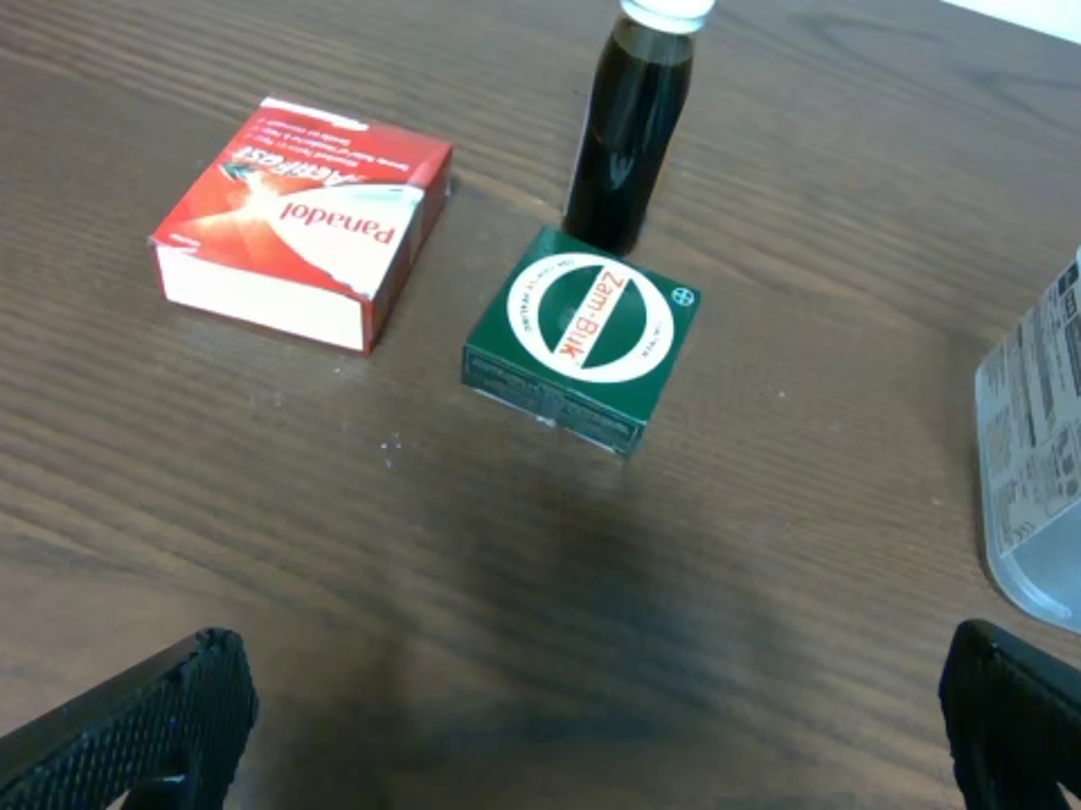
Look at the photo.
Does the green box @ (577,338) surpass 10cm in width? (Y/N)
N
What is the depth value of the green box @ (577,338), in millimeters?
Estimated at 236mm.
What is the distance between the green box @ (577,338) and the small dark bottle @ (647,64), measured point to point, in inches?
Around 3.6in, point to point.
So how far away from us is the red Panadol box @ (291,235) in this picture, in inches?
The red Panadol box @ (291,235) sits about 9.2in away.
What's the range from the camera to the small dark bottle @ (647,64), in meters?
The depth is 0.234m.
